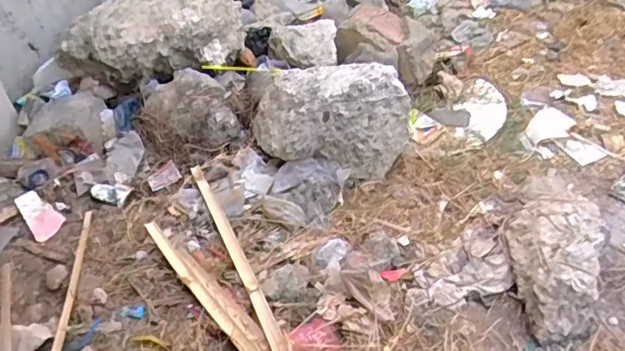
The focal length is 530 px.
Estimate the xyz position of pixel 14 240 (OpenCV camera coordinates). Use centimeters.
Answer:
(-62.3, 13.5, 110.1)

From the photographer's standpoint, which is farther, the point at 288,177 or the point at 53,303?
the point at 288,177

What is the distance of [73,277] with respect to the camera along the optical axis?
101.4cm

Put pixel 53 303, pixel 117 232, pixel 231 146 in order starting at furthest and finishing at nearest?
pixel 231 146 > pixel 117 232 > pixel 53 303

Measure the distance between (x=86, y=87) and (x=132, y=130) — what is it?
18.9cm

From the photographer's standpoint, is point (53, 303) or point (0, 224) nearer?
point (53, 303)

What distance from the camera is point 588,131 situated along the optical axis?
3.930 ft

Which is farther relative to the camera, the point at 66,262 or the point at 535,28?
the point at 535,28

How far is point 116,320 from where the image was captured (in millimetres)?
937

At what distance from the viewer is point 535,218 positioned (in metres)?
0.973

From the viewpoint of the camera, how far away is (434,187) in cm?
115.3

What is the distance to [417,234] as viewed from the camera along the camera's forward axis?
1.075 meters

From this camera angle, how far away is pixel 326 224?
108.3cm

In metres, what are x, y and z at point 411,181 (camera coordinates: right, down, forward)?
(0.221, 0.013, 1.175)

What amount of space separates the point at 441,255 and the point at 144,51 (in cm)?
84.6

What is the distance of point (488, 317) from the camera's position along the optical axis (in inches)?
36.51

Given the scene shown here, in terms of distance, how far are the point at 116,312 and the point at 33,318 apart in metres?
0.173

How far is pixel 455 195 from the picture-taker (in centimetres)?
113.4

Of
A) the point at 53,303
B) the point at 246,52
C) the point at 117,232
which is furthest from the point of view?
the point at 246,52

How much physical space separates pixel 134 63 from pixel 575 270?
1052 millimetres

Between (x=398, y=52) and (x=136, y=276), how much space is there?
2.647 ft

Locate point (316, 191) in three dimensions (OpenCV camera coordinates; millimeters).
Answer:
(8, 33, 1099)

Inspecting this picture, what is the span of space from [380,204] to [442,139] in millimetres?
250
